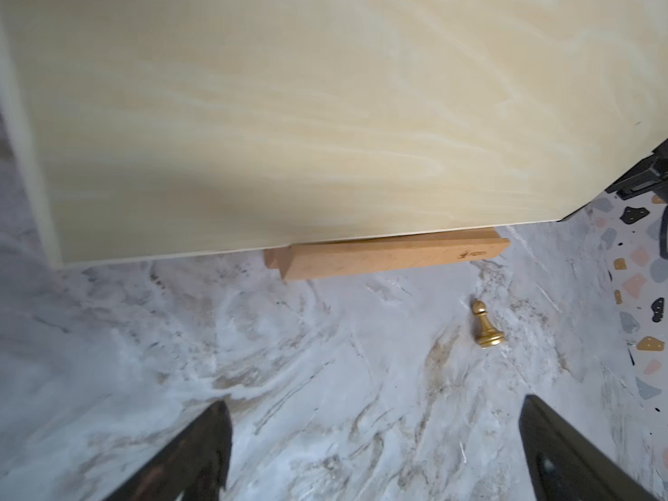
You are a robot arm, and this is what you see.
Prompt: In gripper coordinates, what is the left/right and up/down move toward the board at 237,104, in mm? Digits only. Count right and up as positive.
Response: -36, 82

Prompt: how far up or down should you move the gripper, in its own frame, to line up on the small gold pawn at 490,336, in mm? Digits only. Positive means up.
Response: -121

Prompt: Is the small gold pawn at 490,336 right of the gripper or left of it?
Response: right

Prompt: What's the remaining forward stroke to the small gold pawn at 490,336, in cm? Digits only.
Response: 16.0

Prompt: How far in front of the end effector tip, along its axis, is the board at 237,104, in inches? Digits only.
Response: 0.8

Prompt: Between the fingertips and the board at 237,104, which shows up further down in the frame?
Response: the fingertips

